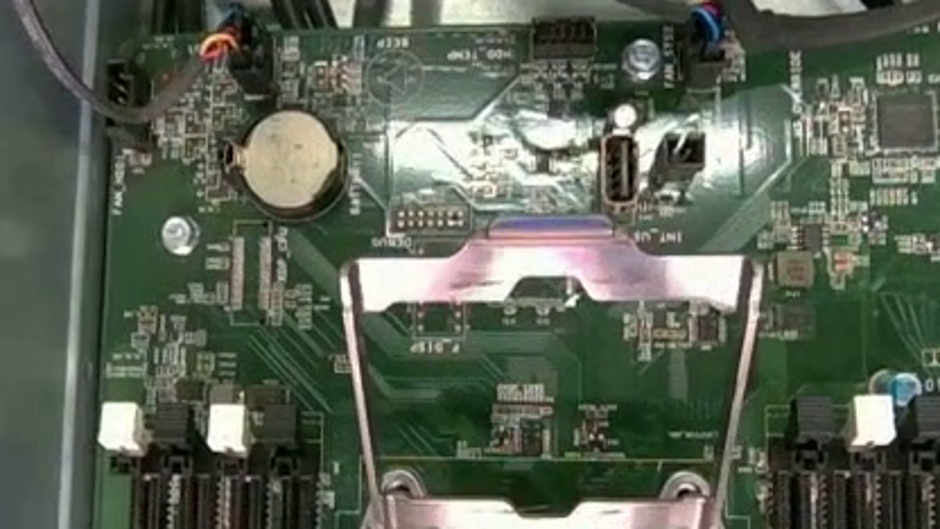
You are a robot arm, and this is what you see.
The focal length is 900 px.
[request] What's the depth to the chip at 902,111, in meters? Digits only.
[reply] 0.176
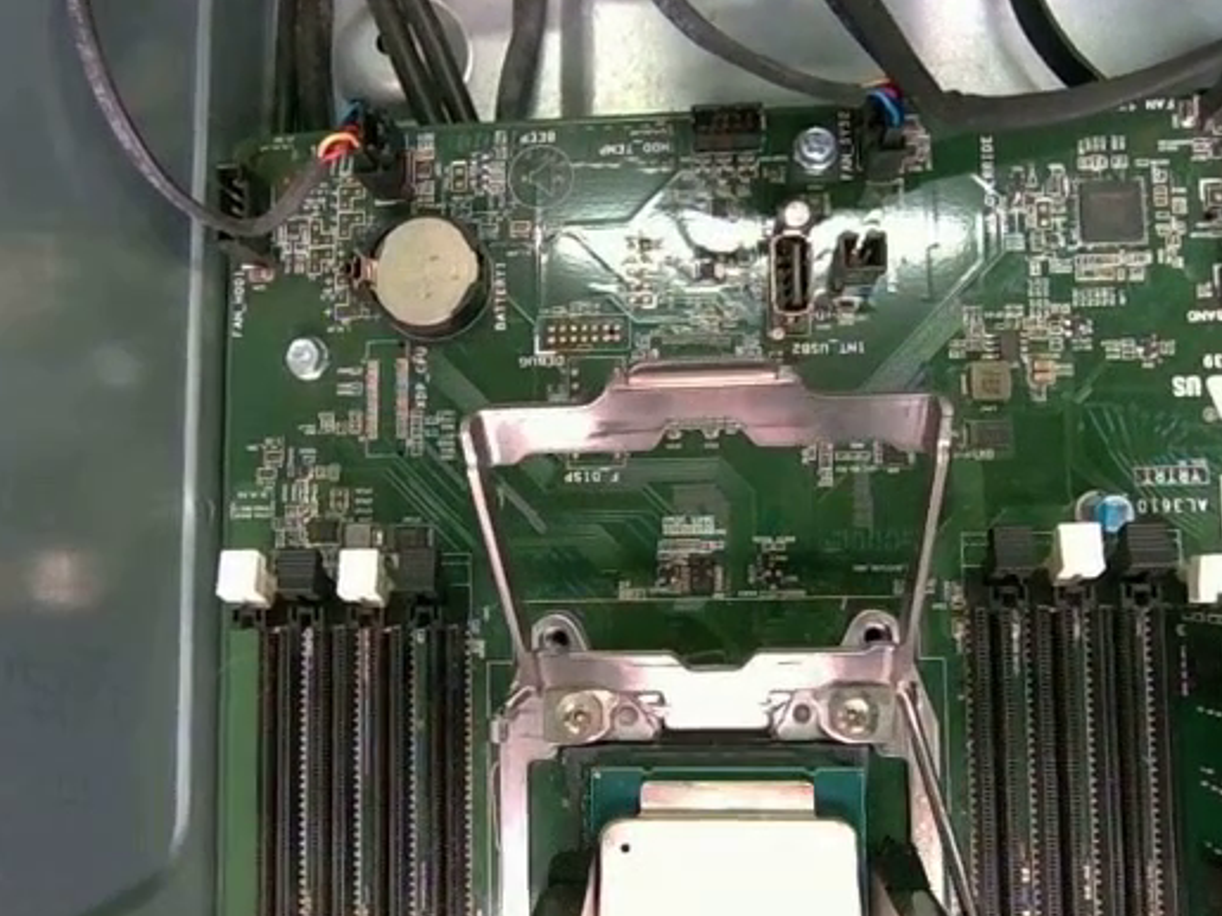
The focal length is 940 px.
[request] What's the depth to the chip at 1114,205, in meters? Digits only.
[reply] 0.165
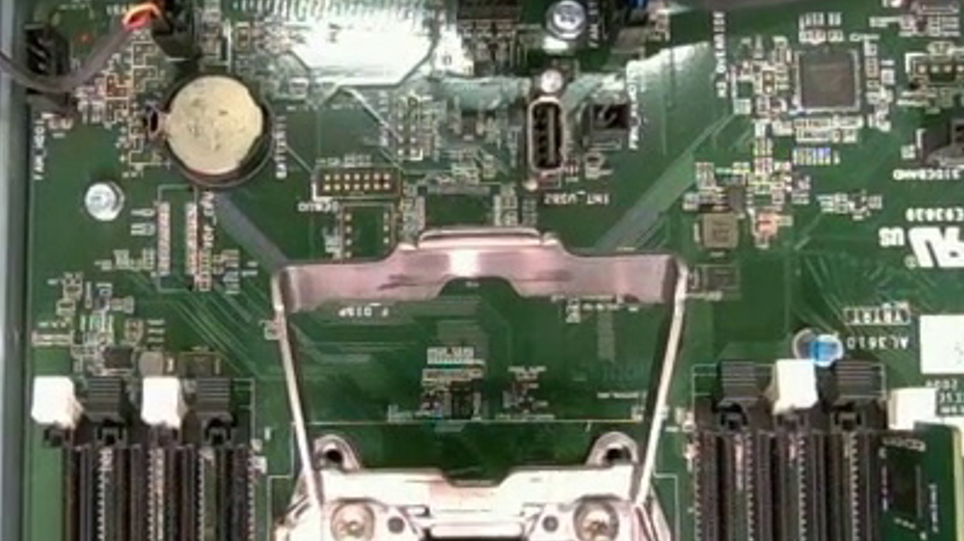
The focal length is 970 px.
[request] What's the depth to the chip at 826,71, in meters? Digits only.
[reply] 0.191
